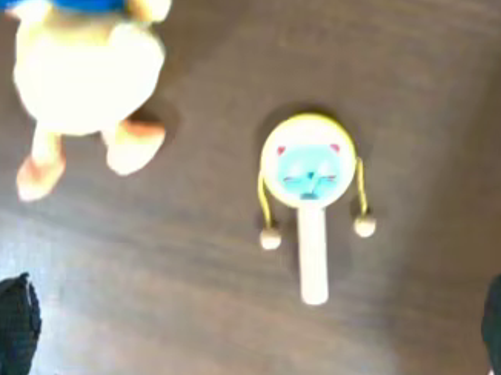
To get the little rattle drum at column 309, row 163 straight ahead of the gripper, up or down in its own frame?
Down
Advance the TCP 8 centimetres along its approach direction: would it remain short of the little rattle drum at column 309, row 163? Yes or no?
Yes
